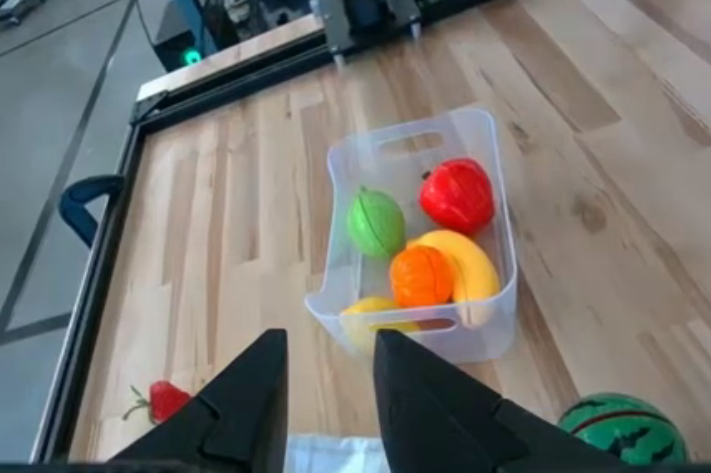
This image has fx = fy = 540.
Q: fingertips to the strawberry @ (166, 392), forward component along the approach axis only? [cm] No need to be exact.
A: ~29cm.
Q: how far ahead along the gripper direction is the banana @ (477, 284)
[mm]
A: ~260mm.
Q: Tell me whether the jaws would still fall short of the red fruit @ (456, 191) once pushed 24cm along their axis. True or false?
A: True.
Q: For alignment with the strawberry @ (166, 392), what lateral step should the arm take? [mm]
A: Left: 115mm.
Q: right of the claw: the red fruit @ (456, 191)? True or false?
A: True.
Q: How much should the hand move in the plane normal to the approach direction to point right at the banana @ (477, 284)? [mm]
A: Right: 122mm and down: 90mm.
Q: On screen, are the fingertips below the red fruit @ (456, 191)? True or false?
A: True.
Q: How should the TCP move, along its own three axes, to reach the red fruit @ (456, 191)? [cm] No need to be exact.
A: Right: 12cm, down: 4cm and forward: 32cm.
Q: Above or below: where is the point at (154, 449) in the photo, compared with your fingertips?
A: Below.
